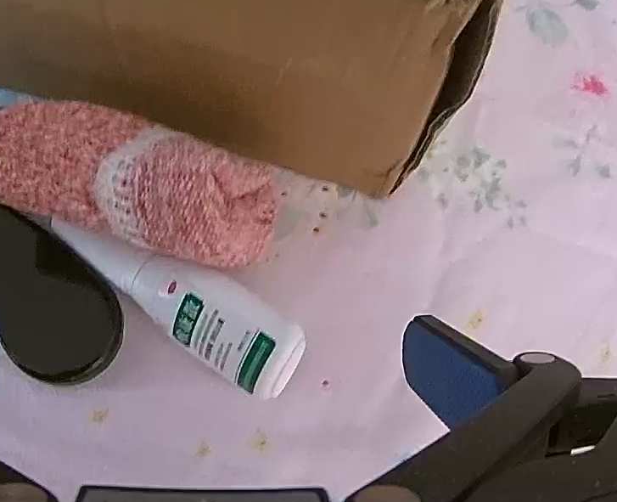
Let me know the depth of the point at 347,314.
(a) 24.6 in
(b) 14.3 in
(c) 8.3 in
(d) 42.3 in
(c) 8.3 in
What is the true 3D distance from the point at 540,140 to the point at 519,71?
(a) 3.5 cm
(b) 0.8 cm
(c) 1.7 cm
(a) 3.5 cm
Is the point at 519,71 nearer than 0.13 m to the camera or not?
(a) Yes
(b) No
(b) No
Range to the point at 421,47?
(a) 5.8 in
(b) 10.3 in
(a) 5.8 in
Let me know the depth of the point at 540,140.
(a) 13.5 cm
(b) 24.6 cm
(b) 24.6 cm
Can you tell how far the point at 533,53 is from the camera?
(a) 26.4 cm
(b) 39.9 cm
(a) 26.4 cm
